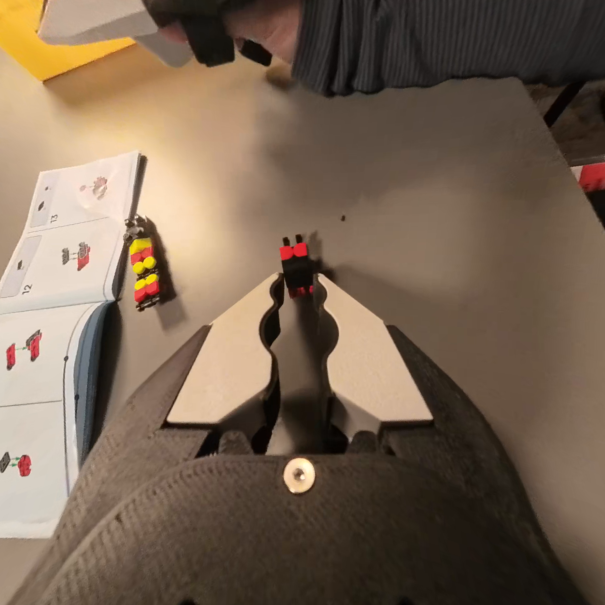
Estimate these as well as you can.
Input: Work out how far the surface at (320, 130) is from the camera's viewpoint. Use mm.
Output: 194
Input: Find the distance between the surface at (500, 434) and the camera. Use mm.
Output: 118
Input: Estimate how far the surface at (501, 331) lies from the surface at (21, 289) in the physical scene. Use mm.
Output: 321
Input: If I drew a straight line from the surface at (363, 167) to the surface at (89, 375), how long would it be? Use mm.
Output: 222
